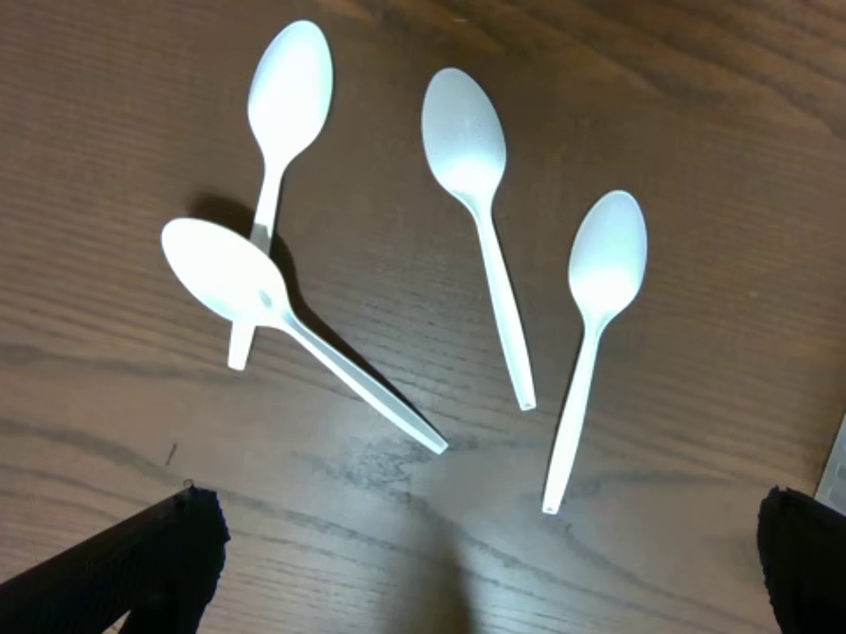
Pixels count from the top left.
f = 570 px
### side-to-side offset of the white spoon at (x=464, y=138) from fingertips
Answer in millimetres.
Around 9mm to the left.

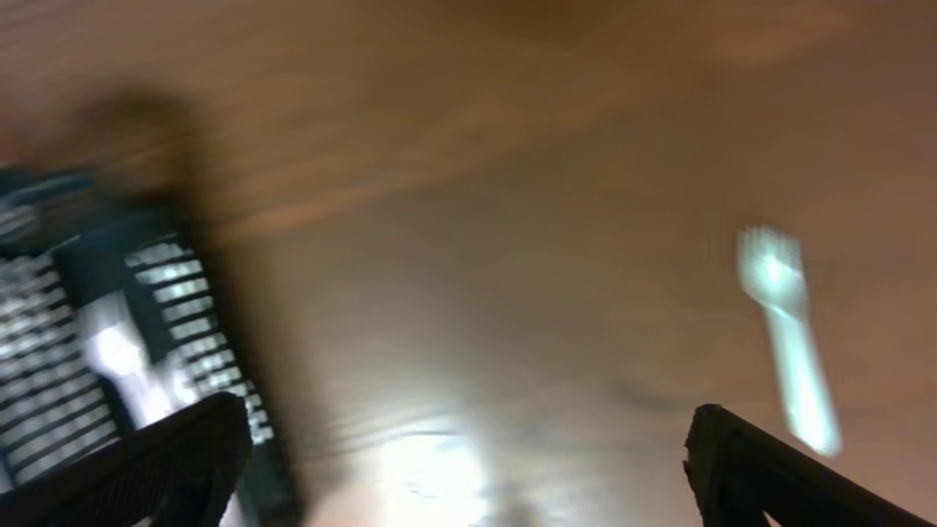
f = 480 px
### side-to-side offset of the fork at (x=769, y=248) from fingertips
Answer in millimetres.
Around 213mm to the right.

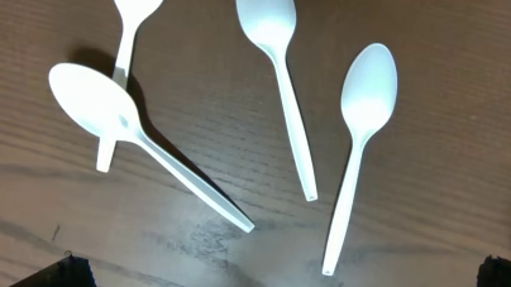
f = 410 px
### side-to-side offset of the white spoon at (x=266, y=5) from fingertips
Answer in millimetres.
Around 9mm to the left.

